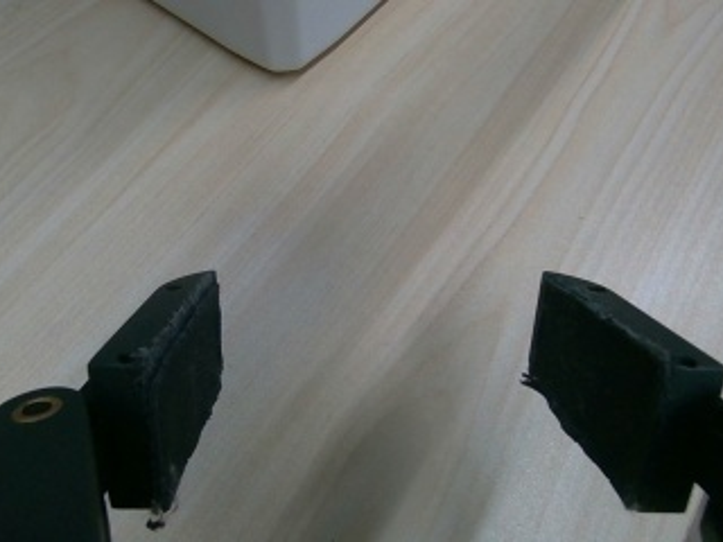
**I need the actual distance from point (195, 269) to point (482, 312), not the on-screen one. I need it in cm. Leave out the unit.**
9

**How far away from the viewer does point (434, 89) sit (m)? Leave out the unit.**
0.18

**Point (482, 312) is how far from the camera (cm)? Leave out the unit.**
15

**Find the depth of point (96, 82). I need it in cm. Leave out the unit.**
18

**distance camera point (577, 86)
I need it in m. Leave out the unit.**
0.19

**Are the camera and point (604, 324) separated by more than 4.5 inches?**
no

